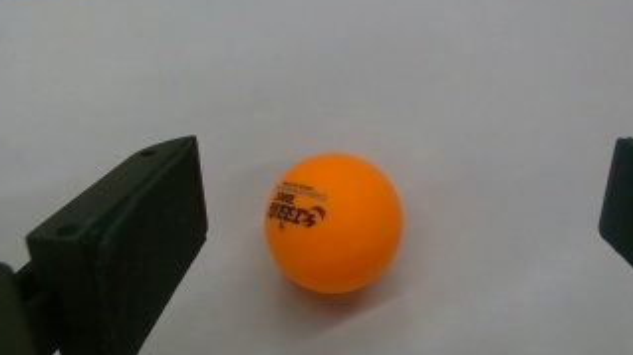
<question>Across, is the orange ball bigger than 2 cm? (Y/N)</question>
<answer>Y.</answer>
